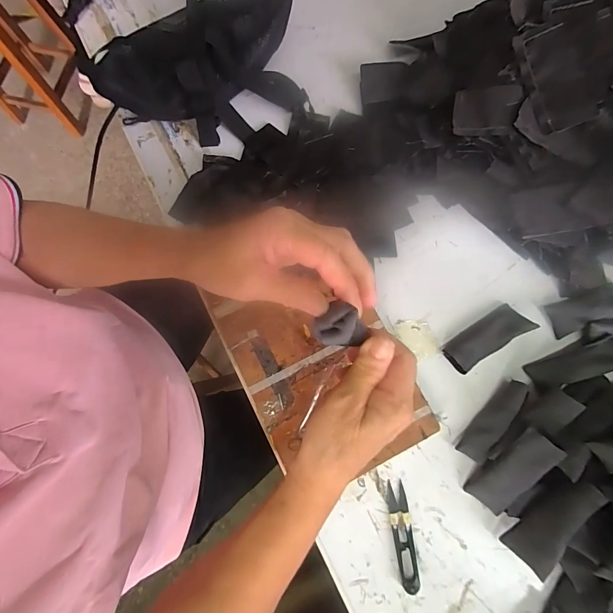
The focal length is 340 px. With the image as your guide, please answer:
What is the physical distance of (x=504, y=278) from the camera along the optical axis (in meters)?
0.457

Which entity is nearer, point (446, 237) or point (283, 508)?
point (283, 508)

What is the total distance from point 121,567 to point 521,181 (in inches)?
21.35

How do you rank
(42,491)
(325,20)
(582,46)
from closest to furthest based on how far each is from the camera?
(42,491) < (582,46) < (325,20)

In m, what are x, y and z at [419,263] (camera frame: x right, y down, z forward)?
(0.146, -0.060, 0.449)

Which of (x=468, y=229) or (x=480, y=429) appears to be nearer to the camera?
(x=480, y=429)

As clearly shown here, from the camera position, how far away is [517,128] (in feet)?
1.263

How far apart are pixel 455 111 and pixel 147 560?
61.0 cm

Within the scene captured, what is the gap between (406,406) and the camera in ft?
0.741

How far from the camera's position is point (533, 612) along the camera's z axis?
15.81 inches

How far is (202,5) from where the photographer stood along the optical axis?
16.43 inches

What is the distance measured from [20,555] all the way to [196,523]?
0.260 meters

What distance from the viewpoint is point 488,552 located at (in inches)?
16.04

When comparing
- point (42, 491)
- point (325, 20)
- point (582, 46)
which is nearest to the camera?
point (42, 491)

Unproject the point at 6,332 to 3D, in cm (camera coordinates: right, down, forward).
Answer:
(-19.4, 1.5, 20.8)

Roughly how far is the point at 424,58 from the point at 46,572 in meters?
0.631

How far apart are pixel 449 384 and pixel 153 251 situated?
0.366 m

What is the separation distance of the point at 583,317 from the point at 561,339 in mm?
37

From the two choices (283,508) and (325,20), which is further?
(325,20)

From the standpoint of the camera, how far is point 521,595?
0.405m

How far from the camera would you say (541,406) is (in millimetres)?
396

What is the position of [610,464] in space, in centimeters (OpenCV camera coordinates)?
(30.1, 15.3, 37.5)

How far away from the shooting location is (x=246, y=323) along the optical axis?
0.410m
